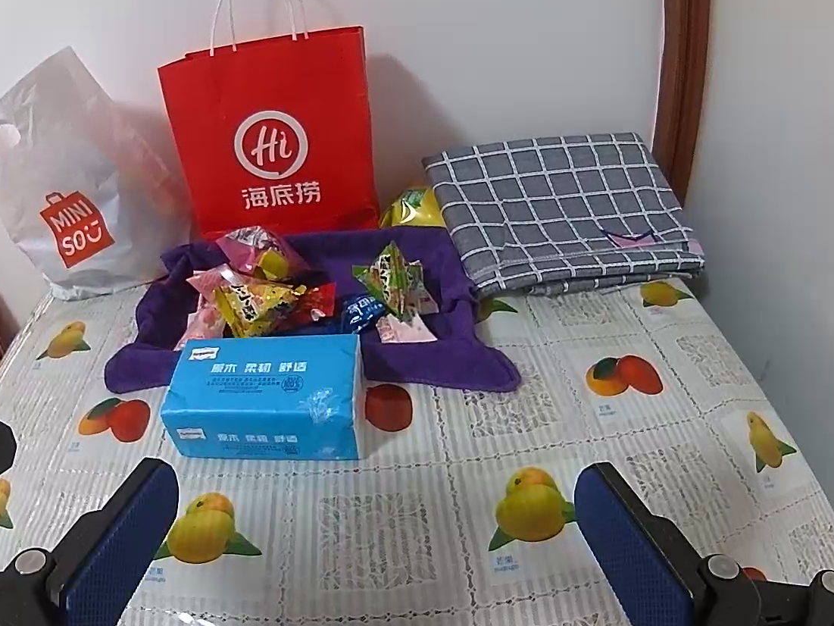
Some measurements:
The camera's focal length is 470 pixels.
Q: If a label said the towel located at <567, 211> is longer than the blue tissue pack, would the label be inaccurate?
A) no
B) yes
A: A
Q: If the towel located at <567, 211> and the blue tissue pack were each packed in a box cut exactly to size, which box would the blue tissue pack go into, the smaller box or the bigger box?
A) the smaller box
B) the bigger box
A: A
